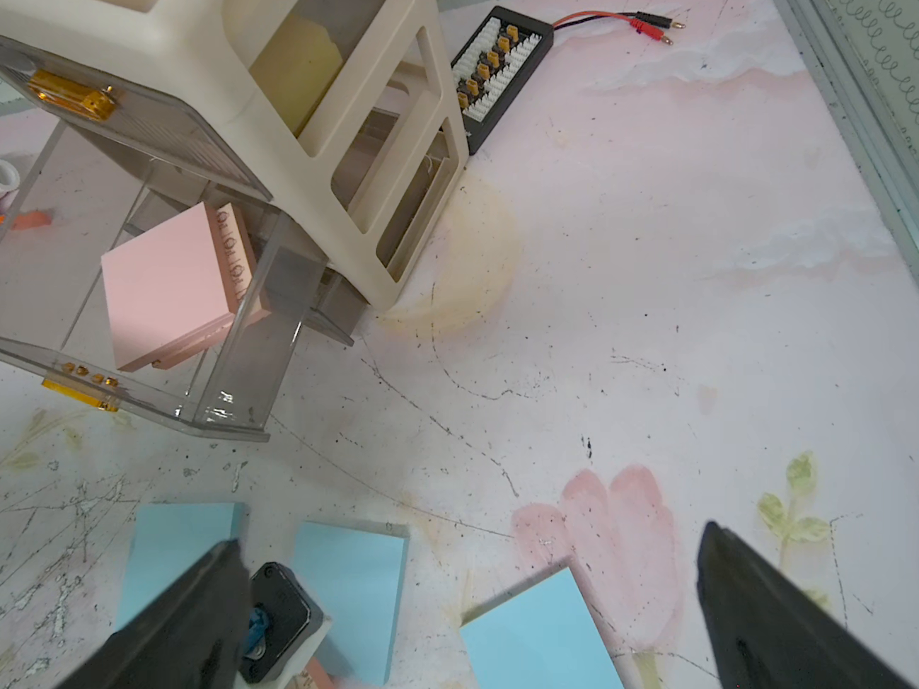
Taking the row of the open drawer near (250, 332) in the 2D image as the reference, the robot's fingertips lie below it.
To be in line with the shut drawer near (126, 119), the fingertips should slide 7 inches to the left.
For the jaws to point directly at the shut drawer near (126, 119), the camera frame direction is up.
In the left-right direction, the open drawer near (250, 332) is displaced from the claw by 4 inches to the left.
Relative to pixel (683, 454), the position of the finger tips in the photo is lower.
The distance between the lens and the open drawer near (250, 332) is 10 inches.
